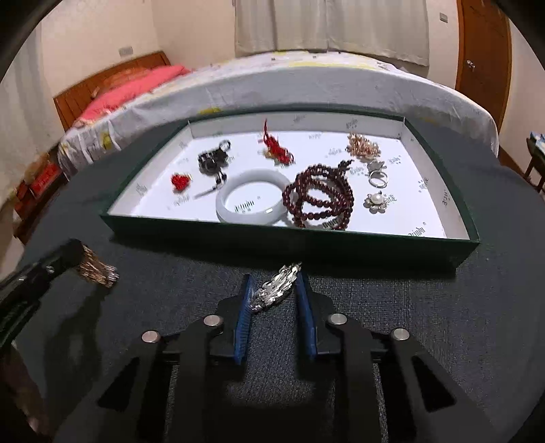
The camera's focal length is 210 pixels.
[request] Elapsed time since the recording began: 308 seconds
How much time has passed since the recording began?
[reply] 308 seconds have passed since the recording began.
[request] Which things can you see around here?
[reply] I can see a green-edged tray with a white inside, a pale ring, a dark red spotted scrunchie, small red items and some little metallic trinkets, with a bed behind.
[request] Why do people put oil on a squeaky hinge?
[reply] Oil reduces the friction between the moving metal parts, so the hinge turns smoothly and quietly.
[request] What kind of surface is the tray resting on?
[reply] A dark, nearly black tabletop
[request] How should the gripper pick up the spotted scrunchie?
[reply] Pinch a fold of its soft fabric gently and lift it straight up so it doesn't drag the small things beside it.
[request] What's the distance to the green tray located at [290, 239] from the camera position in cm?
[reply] 11.9 centimetres
